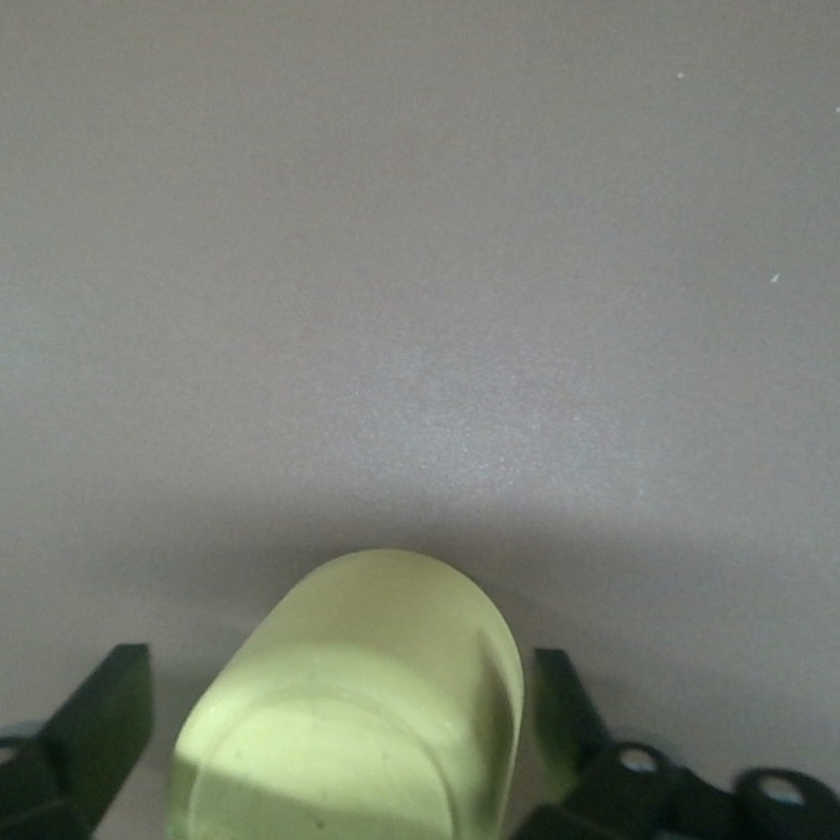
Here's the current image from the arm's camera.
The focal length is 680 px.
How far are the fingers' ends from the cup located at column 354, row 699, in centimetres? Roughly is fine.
6 centimetres

